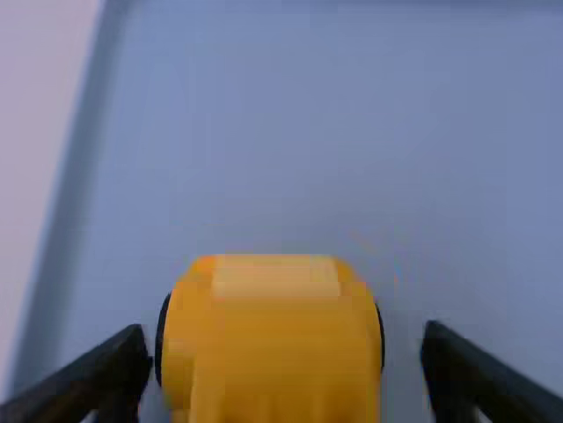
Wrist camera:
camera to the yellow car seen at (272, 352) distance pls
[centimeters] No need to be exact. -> 7
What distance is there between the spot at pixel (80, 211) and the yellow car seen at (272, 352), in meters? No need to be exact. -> 0.10
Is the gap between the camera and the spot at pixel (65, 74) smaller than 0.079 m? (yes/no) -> No
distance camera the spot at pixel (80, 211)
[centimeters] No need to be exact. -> 13
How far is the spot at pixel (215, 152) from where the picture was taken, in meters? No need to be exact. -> 0.15
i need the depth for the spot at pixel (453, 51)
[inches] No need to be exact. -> 7
